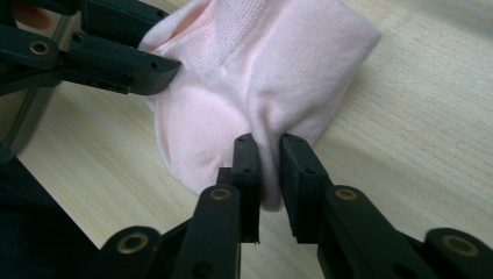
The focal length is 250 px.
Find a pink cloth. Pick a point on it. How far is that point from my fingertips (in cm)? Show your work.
Where the fingertips would meet: at (266, 154), depth ~ 11.2 cm
Pink cloth: at (271, 55), depth ~ 7.9 cm
Forward = object depth - fingertip depth = 7.9 - 11.2 = -3.3 cm
Right of the fingertips ~ -0.1 cm
Down from the fingertips ~ -3.3 cm
Straight-line distance = sqrt(forward**2 + right**2 + down**2) = sqrt((-3.3)**2 + (-0.1)**2 + (-3.3)**2) = 4.7 cm
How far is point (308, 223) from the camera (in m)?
0.072
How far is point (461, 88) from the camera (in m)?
0.094
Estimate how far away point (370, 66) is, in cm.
10.4
